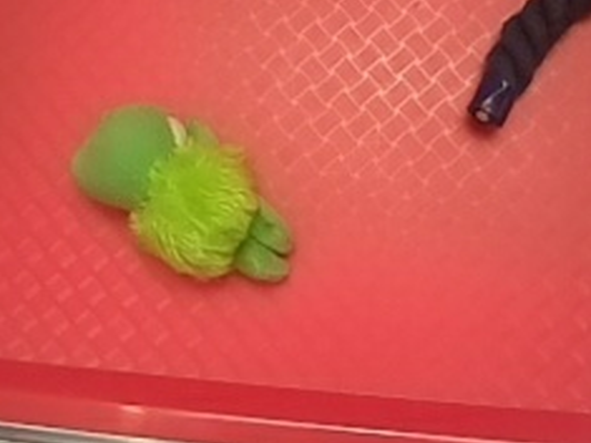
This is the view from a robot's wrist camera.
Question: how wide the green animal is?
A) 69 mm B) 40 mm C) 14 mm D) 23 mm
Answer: B) 40 mm

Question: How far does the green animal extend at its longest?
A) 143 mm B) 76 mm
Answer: B) 76 mm

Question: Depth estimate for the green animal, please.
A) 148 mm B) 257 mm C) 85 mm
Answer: B) 257 mm

